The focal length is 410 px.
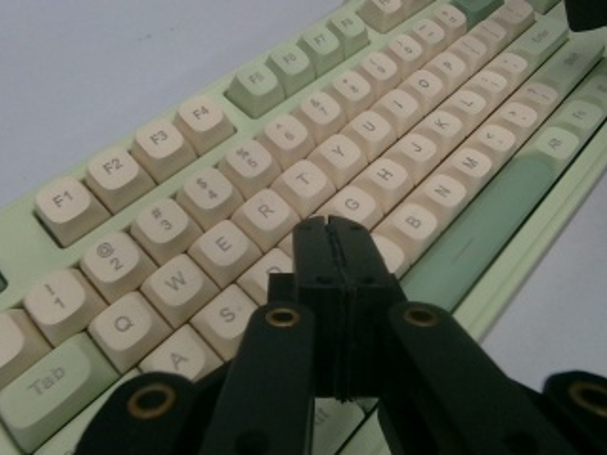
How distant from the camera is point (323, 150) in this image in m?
0.155

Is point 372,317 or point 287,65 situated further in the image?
point 287,65

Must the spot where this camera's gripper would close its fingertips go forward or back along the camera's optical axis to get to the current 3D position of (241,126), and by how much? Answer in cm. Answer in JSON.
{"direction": "forward", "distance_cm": 5.0}

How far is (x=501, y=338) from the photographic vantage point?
0.502 ft

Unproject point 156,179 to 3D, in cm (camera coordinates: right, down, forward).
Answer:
(-5.3, -1.7, 14.5)

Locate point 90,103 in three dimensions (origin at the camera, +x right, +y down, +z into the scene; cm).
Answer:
(-11.0, -6.4, 20.5)

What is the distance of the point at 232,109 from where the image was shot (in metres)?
0.167

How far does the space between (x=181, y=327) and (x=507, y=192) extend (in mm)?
124

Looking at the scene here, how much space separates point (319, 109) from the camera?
163mm

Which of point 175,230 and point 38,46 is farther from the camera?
point 38,46

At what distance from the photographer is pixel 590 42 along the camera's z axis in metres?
0.208

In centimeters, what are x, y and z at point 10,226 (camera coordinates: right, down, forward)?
(-9.7, 0.0, 13.1)

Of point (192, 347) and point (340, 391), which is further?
point (192, 347)

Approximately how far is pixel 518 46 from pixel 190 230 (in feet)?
0.586

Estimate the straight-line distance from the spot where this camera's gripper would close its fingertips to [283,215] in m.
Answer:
0.030

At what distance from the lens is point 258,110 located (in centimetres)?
16.5

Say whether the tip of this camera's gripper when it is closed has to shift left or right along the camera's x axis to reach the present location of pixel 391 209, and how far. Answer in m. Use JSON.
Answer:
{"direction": "right", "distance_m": 0.028}

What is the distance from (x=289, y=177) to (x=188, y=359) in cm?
7.0

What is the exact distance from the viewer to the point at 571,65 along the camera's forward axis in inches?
7.72

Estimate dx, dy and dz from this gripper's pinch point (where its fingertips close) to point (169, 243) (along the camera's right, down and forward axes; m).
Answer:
(-0.046, -0.002, 0.015)

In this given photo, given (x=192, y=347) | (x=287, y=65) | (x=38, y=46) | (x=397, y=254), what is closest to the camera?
(x=192, y=347)

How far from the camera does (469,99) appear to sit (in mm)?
178

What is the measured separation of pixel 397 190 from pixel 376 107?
1.64 inches

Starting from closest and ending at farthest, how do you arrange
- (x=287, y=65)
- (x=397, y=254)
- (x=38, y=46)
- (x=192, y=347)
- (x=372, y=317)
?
(x=372, y=317), (x=192, y=347), (x=397, y=254), (x=287, y=65), (x=38, y=46)

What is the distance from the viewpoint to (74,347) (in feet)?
0.360

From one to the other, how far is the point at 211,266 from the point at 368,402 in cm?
6.0

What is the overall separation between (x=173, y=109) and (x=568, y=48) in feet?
0.618
